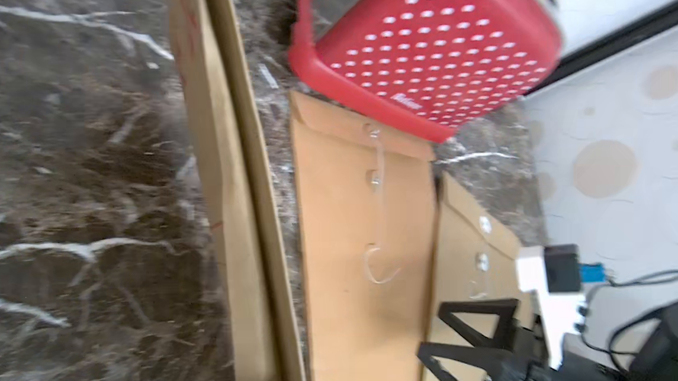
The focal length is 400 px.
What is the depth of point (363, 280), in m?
0.429
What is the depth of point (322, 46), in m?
0.389
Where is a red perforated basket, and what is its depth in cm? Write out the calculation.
Pixel: (443, 43)
Edges: (292, 33), (559, 50)
Apparent size = √((559 − 292)² + (50 − 33)²) = 268 px
Actual size ≈ 27.3 cm
Distance from the camera = focal length × actual size / apparent size = 400 × 27.3 / 268 = 40.7 cm
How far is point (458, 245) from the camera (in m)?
0.551
